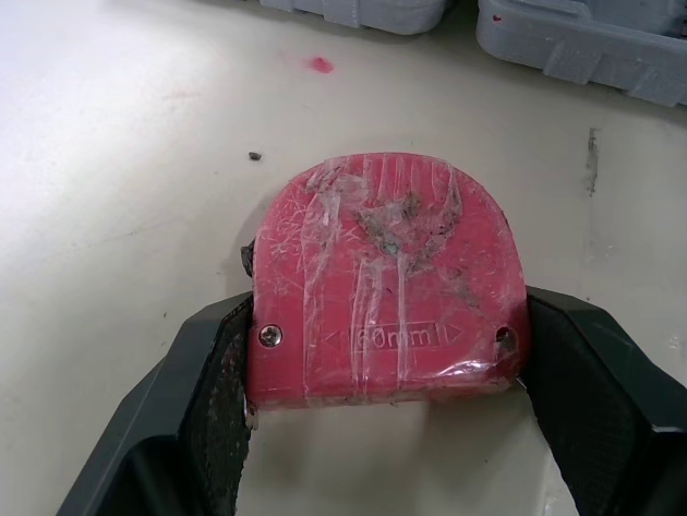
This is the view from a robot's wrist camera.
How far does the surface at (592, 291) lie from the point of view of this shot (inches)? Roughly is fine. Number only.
4
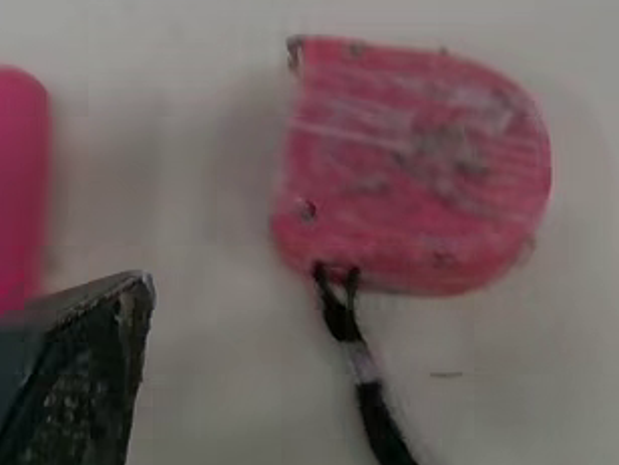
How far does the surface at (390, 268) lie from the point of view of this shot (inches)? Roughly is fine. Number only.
6
